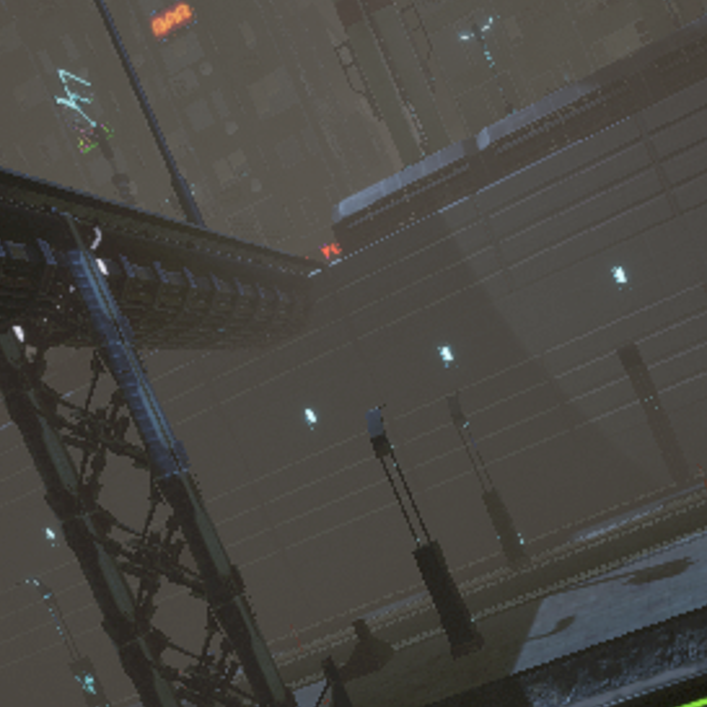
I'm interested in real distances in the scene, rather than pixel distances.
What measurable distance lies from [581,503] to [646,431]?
3425 millimetres

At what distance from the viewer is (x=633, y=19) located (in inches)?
1501

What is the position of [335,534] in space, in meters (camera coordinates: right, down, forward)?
(-0.49, 6.92, 30.94)

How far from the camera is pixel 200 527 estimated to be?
1829cm

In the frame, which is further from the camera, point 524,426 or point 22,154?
point 22,154

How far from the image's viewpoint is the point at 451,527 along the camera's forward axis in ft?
97.2

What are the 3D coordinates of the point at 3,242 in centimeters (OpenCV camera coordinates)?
(-630, -190, 1728)

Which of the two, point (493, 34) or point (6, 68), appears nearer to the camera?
point (493, 34)

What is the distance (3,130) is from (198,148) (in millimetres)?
10878

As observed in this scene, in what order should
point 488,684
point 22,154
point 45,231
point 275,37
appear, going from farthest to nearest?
1. point 22,154
2. point 275,37
3. point 45,231
4. point 488,684

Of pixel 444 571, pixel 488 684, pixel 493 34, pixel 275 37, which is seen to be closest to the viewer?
pixel 488 684

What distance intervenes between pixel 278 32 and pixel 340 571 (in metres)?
27.3

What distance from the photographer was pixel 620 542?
69.3ft

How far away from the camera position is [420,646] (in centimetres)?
1964

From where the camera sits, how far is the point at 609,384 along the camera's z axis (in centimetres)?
2755

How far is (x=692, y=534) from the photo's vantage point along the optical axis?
1834cm

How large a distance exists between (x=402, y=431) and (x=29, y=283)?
50.0 ft

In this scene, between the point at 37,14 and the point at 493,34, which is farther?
the point at 37,14

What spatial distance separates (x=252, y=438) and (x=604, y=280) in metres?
14.3

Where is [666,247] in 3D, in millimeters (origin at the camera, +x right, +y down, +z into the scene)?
(10664, -3501, 27142)

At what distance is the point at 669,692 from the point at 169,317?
52.4 ft

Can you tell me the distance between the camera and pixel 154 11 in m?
44.6

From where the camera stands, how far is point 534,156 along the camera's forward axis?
95.6ft
